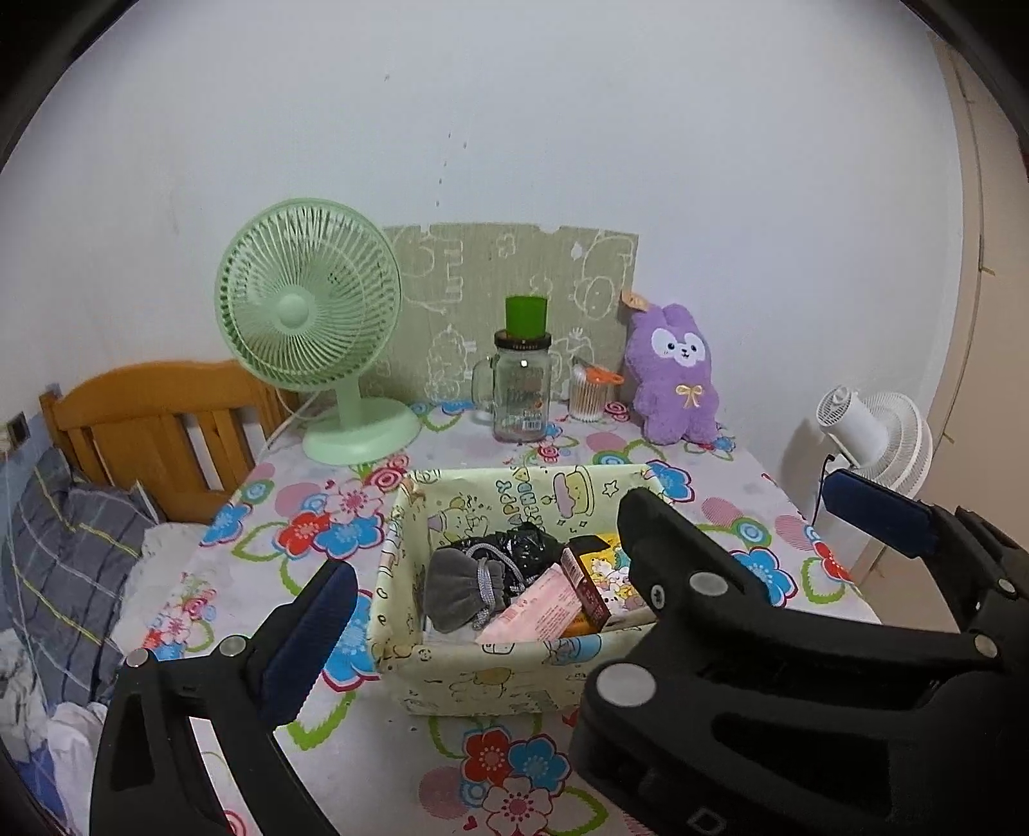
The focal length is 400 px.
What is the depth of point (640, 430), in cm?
57.0
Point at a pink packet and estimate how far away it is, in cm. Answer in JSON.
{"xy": [541, 613], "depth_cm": 24.7}
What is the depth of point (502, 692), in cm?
18.8
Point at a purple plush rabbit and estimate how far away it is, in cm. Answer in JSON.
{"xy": [666, 352], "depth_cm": 52.5}
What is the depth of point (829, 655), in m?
0.040
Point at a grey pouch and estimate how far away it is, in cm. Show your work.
Location: (462, 588)
Edge pixels: (424, 589), (503, 589)
Apparent span = 503 − 424 = 79 px
True span ≈ 5.2 cm
Distance = focal length × true span ÷ apparent span = 400 × 5.2 ÷ 79 = 26.3 cm
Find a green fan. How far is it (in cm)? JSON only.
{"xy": [309, 280], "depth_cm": 31.6}
